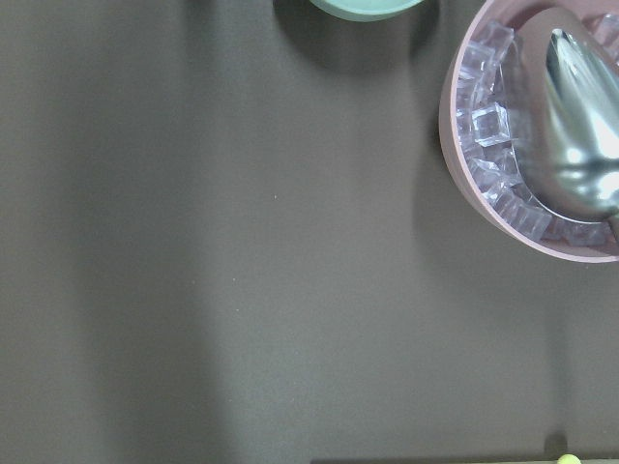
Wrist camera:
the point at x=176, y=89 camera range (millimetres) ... 353
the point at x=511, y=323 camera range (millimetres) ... 386
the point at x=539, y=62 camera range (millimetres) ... 307
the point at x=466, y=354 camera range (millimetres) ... 384
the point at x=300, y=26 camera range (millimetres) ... 359
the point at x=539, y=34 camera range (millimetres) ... 308
